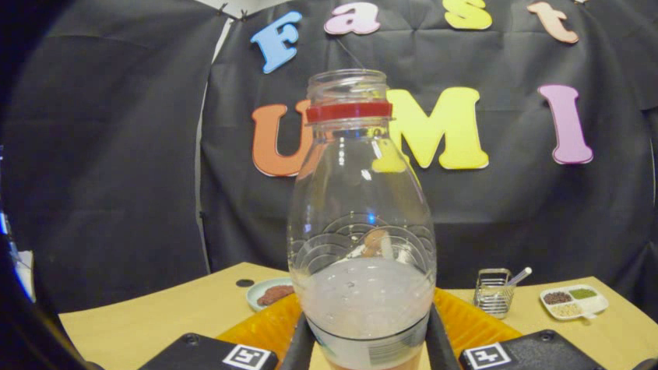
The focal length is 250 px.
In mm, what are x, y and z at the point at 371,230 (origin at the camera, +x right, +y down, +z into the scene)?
(14, 17, 84)

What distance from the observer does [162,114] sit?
94.8 centimetres

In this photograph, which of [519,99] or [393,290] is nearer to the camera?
[393,290]

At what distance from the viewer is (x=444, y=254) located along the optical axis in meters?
0.634

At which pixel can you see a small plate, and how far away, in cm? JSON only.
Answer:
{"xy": [268, 294], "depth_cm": 56.2}

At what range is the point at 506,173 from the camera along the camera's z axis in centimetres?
57.8

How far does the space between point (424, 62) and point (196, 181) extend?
1.095 meters

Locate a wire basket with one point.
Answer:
(493, 292)

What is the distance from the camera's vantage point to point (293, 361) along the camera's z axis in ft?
0.242

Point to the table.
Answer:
[158,329]

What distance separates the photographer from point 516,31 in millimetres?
587

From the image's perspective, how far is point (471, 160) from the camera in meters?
0.630

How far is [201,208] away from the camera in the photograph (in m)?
1.074

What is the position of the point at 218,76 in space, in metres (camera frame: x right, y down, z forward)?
(-0.595, -0.635, 1.129)

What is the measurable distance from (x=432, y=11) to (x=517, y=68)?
17.67 inches

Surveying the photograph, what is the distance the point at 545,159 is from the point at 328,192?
0.751m

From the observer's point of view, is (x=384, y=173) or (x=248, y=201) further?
(x=248, y=201)

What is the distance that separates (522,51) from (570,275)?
2.898ft

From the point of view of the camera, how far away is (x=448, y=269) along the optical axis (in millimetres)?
626

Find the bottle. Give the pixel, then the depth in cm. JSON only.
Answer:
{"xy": [360, 243], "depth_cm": 8.4}

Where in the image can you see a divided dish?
(574, 301)

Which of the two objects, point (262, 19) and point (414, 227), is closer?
point (414, 227)
